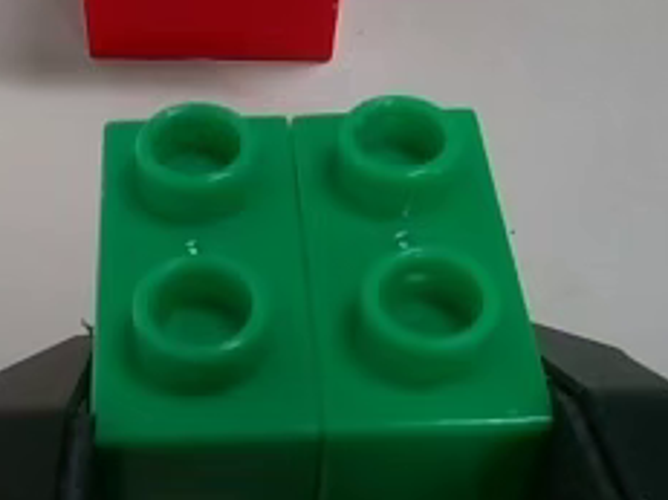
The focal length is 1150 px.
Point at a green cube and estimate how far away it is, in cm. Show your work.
Location: (203, 348)
Endpoints: (96, 336), (310, 336)
Apparent span = 310 - 96 = 214 px
Physical span ≈ 1.5 cm
Distance from the camera = focal length · physical span / apparent span = 1150 · 1.5 / 214 = 8.1 cm
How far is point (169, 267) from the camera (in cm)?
8.3
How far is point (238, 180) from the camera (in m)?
0.088
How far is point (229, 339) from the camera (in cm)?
7.9
